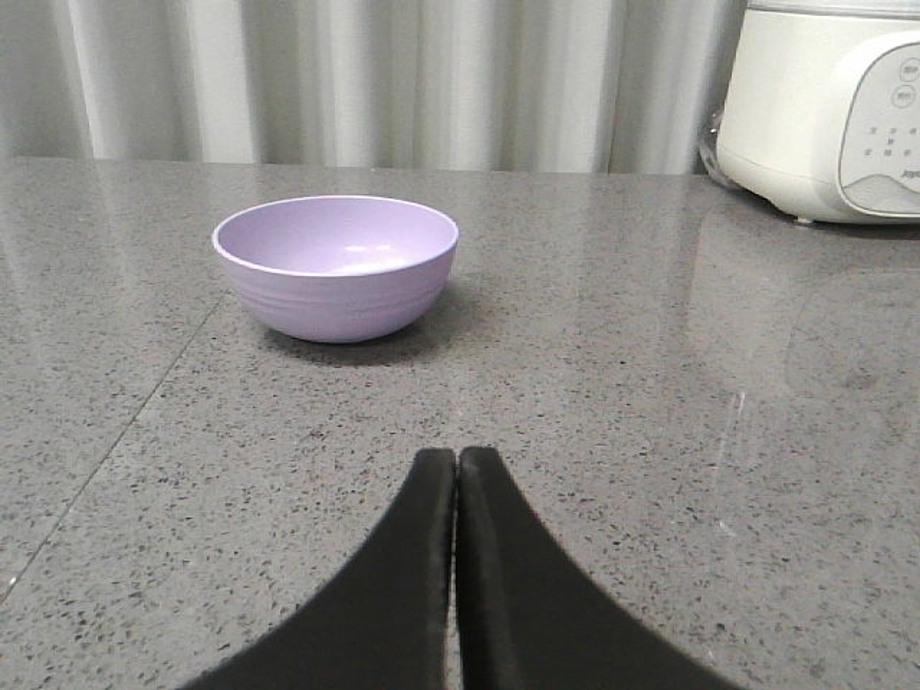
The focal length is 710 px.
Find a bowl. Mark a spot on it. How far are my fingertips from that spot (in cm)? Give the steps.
Where the fingertips would meet: pixel (460, 500), depth ≈ 12.0 cm
Bowl: pixel (305, 293), depth ≈ 34.3 cm
Forward = object depth - fingertip depth = 34.3 - 12.0 = 22.3 cm
Right of the fingertips ≈ -7.4 cm
Down from the fingertips ≈ -4.4 cm
Distance = √(forward² + right² + down²) = √(22.3² + (-7.4)² + (-4.4)²) = 23.9 cm
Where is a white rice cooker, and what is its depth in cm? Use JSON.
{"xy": [820, 130], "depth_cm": 56.0}
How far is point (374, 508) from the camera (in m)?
0.277
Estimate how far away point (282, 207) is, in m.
0.439
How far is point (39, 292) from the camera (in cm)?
45.1
